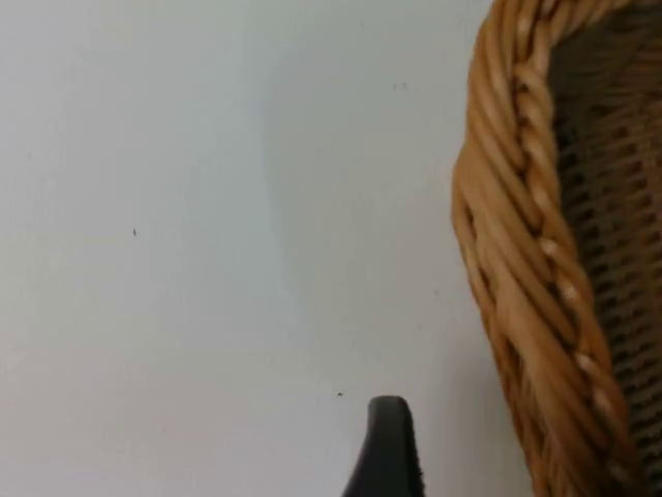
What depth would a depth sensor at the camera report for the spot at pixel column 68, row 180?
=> 0.159 m
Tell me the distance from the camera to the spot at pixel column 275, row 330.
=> 0.172 m
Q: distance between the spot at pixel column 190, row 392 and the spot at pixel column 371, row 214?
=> 0.069 m
